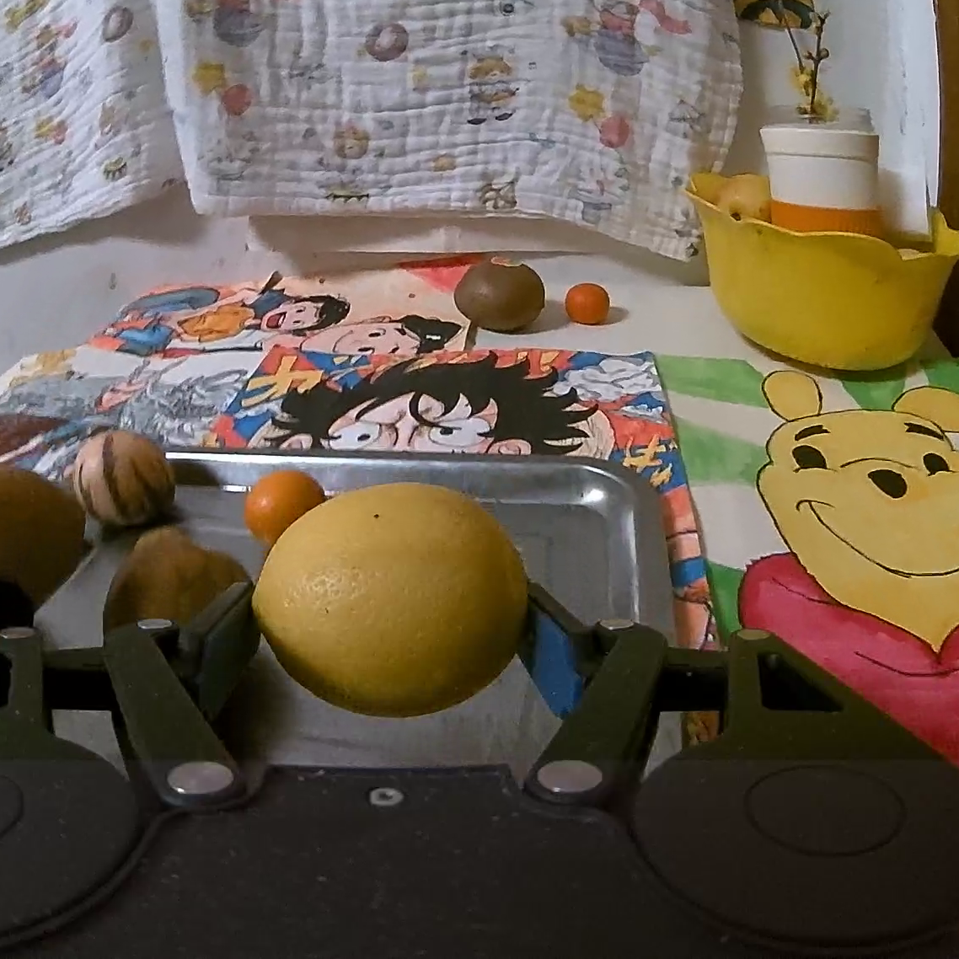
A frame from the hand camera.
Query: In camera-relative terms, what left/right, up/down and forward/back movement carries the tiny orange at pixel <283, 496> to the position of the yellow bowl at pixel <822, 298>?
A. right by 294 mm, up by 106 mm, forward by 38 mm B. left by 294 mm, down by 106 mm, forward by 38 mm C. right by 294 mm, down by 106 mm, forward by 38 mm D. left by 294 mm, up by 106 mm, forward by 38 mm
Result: A.
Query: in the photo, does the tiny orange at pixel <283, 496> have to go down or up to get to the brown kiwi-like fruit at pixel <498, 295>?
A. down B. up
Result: B.
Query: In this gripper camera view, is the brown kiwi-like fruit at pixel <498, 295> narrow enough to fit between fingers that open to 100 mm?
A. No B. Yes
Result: B.
